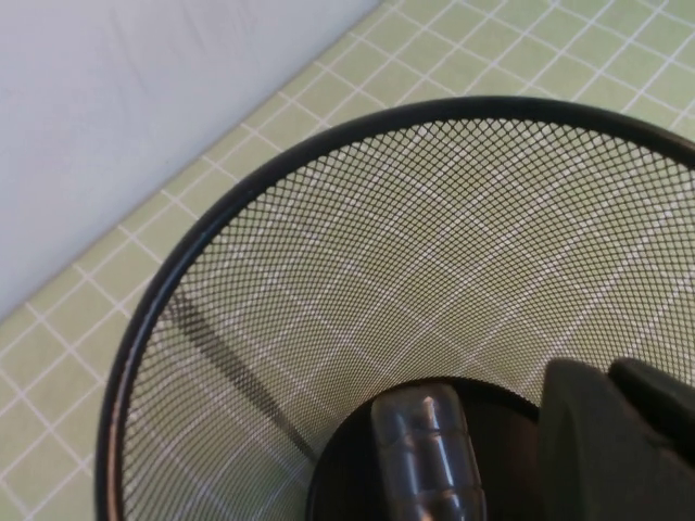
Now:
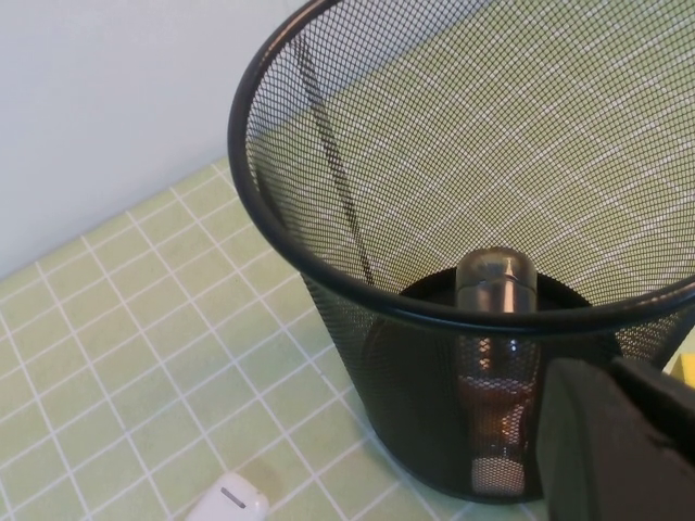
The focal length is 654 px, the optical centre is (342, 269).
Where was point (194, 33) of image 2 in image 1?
[18, 132]
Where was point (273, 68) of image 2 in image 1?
[144, 368]
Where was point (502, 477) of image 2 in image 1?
out of view
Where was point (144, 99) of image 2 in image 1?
out of view
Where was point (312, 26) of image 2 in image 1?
[190, 276]
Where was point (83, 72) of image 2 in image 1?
out of view
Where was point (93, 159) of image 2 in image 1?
out of view
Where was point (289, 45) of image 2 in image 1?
[162, 319]
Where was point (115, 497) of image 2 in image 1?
out of view
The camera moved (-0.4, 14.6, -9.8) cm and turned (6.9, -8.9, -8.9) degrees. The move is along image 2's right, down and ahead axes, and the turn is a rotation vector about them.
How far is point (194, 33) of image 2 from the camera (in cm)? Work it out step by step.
Match in image 1: (18, 132)
Lens distortion: small
With the camera's turn undone = (18, 132) rotated by (-6.9, 8.9, 8.9) degrees = (158, 181)
Shift in y = 181 - 33 = 148 px
Pixels from centre = 181 - 269 = -88 px
Depth = (focal length * move down - pixels from centre * move ahead) / shift = (654 * 14.6 - (-88) * (-9.8)) / 148 = (9548.4 - 862.4) / 148 = 8686 / 148 = 58.7 cm
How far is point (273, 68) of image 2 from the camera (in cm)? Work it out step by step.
Match in image 1: (144, 368)
Lens distortion: small
With the camera's turn undone = (144, 368) rotated by (-6.9, 8.9, 8.9) degrees = (229, 421)
Shift in y = 421 - 68 = 353 px
Pixels from centre = 421 - 269 = 152 px
Depth = (focal length * move down - pixels from centre * move ahead) / shift = (654 * 14.6 - 152 * (-9.8)) / 353 = (9548.4 - (-1489.6)) / 353 = 11038 / 353 = 31.3 cm
